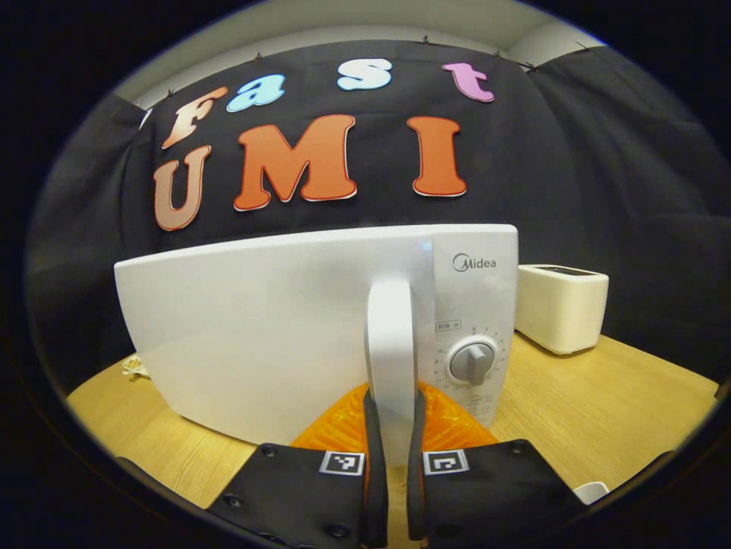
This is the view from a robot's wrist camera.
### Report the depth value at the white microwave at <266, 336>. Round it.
16 centimeters

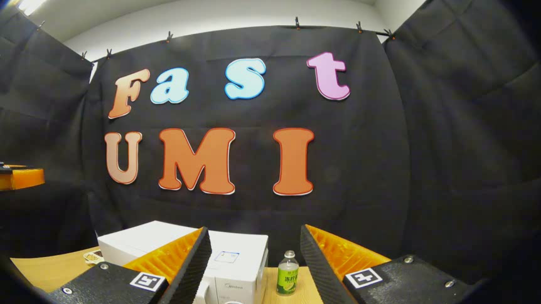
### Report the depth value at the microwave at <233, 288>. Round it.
28 centimeters

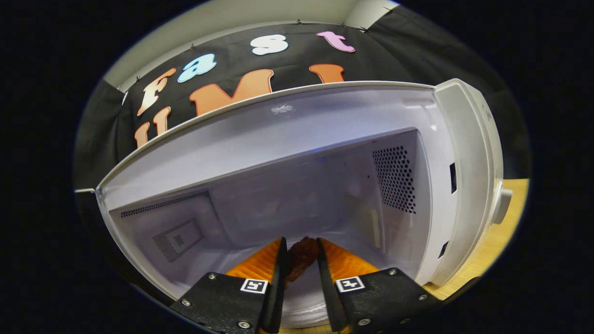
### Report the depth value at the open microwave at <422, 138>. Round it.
6 centimeters

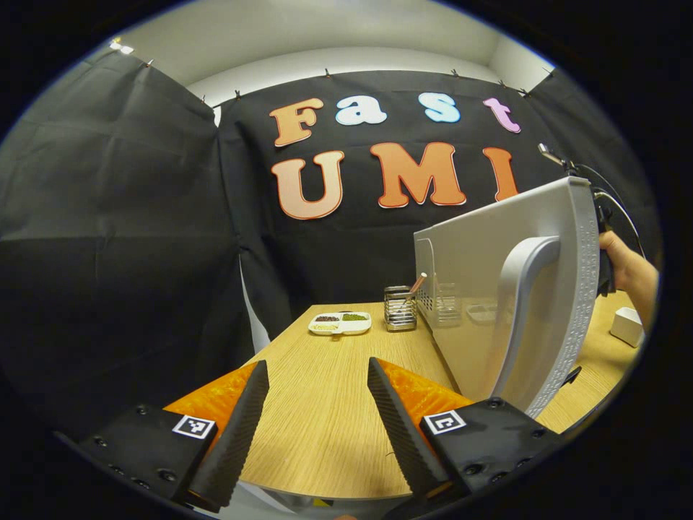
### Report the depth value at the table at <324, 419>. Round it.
23 centimeters

